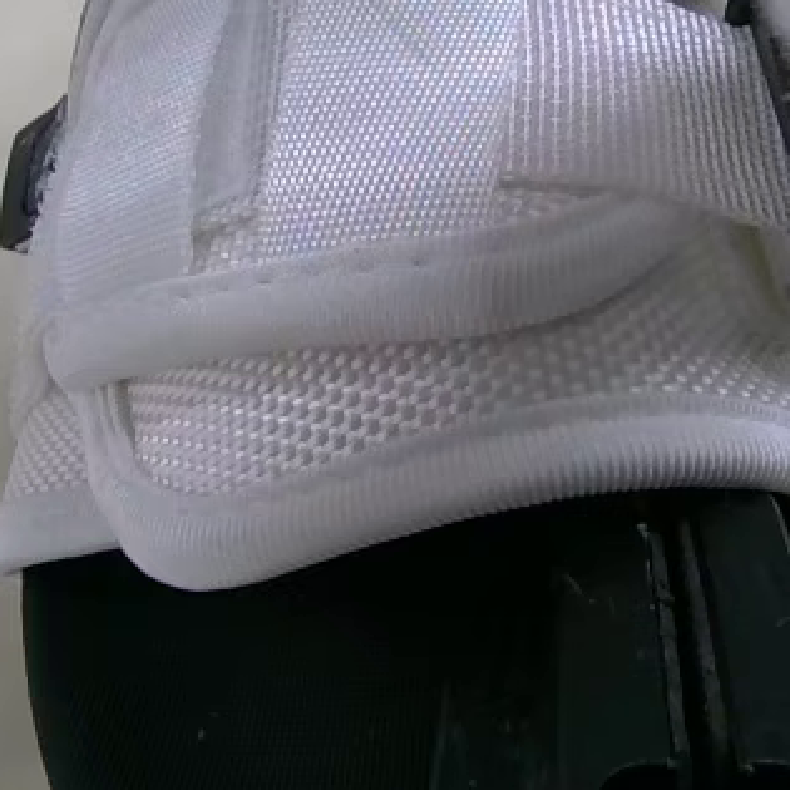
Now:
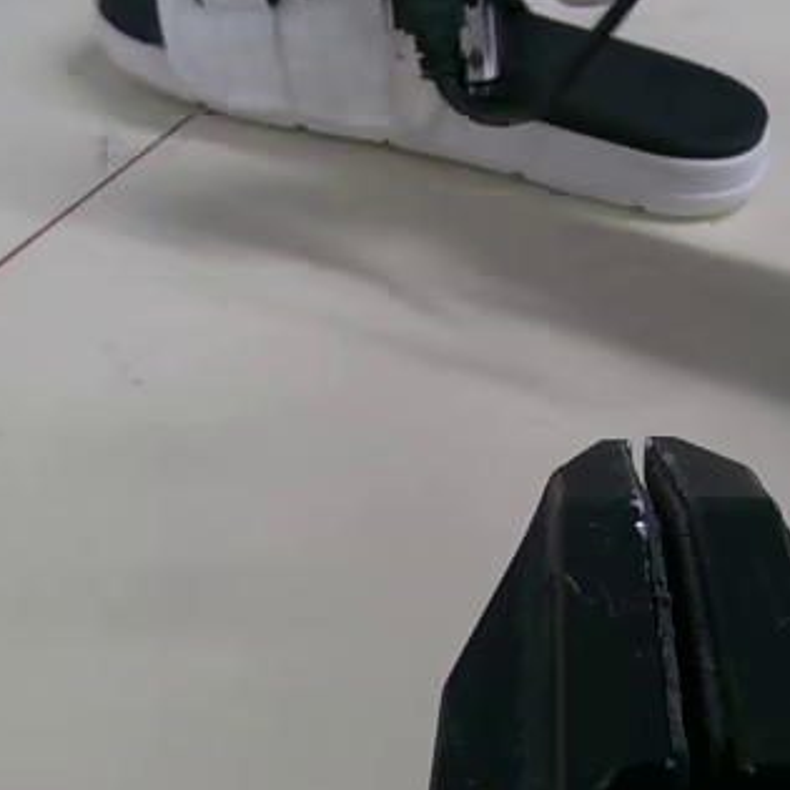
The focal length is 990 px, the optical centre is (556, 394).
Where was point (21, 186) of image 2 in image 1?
out of view
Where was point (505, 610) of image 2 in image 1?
on the gripper
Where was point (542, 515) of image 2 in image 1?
on the gripper
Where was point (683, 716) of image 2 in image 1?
on the gripper
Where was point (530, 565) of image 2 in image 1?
on the gripper
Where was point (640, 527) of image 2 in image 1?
on the gripper
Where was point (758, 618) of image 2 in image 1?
on the gripper
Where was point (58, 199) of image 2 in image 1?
out of view
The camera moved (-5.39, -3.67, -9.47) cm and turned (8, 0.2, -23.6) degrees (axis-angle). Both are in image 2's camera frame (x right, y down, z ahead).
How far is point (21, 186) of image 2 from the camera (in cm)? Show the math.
Same point in image 1: out of view, so can't triangulate
Estimated depth ≈ 33.0 cm
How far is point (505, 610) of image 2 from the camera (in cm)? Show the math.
Same point in image 1: it moves with the camera, so can't triangulate
Estimated depth ≈ 7.5 cm
